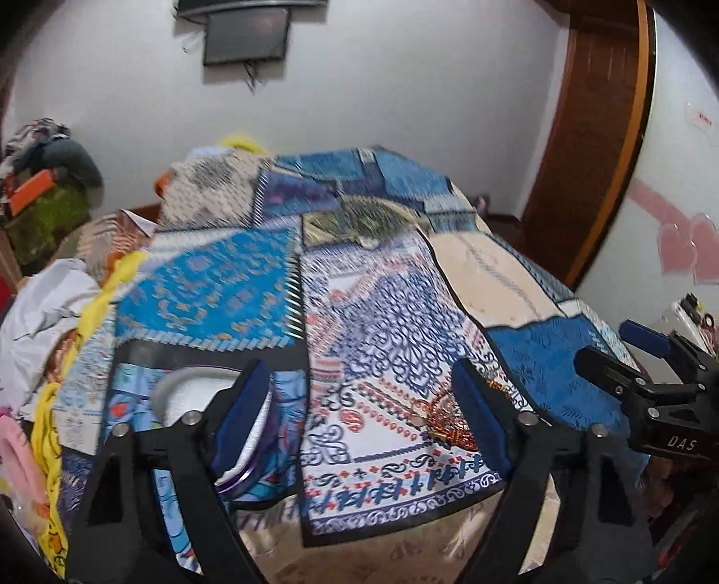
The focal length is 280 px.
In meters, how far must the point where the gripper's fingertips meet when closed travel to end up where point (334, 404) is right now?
0.061

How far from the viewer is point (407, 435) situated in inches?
6.26

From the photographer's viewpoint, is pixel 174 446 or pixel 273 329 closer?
pixel 174 446

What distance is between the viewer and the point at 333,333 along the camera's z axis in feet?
0.850

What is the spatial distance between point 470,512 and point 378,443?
0.242 ft

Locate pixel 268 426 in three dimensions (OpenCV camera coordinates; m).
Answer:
(-0.061, 0.092, 0.163)

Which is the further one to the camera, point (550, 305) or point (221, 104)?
point (221, 104)

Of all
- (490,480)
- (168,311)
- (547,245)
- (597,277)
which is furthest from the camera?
(547,245)

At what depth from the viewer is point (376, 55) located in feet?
3.440

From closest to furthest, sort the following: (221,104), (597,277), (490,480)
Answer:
(490,480), (597,277), (221,104)

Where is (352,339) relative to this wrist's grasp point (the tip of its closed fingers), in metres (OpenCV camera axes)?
(-0.007, 0.007, 0.097)

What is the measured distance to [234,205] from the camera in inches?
20.36

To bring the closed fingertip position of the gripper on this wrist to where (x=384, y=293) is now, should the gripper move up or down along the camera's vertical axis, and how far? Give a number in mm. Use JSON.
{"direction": "up", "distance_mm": 31}

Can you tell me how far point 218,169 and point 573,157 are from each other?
6.819 feet

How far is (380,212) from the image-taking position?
518 mm

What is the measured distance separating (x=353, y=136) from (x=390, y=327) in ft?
4.686

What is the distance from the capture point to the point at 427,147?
1.505 metres

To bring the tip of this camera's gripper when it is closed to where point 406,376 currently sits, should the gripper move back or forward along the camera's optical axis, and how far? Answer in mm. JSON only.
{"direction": "forward", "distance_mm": 63}

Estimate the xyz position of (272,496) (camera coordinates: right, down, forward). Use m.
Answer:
(-0.057, 0.136, 0.137)

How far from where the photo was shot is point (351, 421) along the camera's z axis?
0.539ft

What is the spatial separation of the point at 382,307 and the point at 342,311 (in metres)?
0.051

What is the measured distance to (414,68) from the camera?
1.136m

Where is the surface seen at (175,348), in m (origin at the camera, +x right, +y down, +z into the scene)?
(-0.177, 0.057, 0.217)

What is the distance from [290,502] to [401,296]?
192mm

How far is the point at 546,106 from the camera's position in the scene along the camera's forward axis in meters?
1.411

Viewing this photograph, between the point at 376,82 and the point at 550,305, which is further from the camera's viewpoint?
the point at 376,82

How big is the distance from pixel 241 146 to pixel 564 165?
2.090 m
